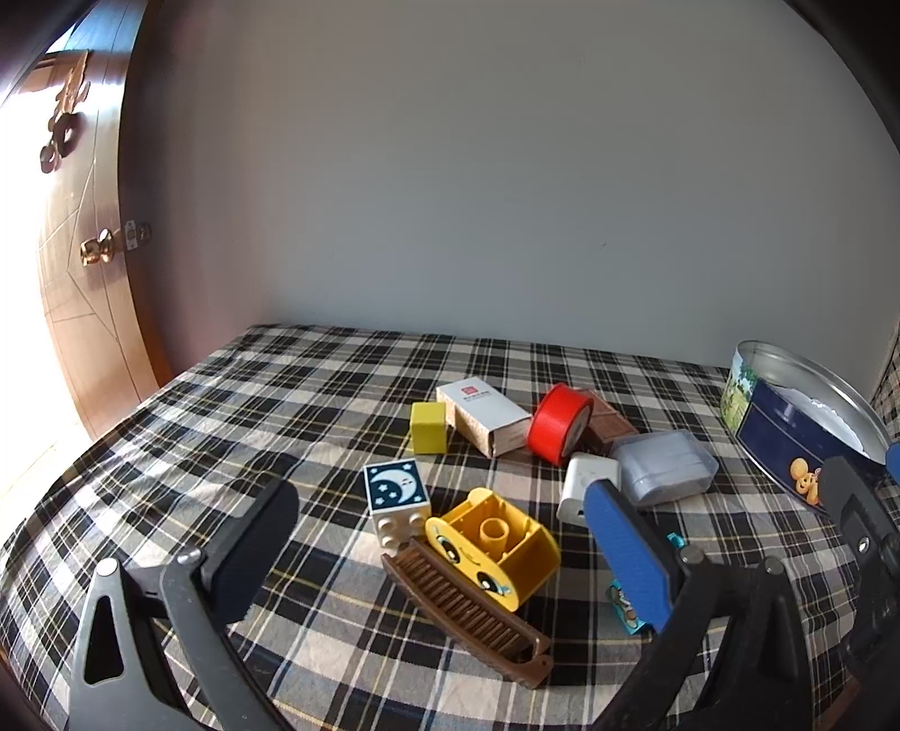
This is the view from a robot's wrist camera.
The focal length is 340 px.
- How long do you think the yellow block located at column 426, row 420 is?
A: 7 cm B: 4 cm C: 15 cm D: 29 cm
- B
- For this photo, is the plaid bedspread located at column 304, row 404 or the yellow block located at column 426, row 420 closer to the camera?
A: the yellow block B: the plaid bedspread
- A
- Could you tell me whether the yellow block located at column 426, row 420 would fit into a gap 1.4 cm wide?
A: Yes B: No
- B
- The white box located at column 482, row 415 or the brown comb located at column 492, row 633, which one's closer?
A: the brown comb B: the white box
- A
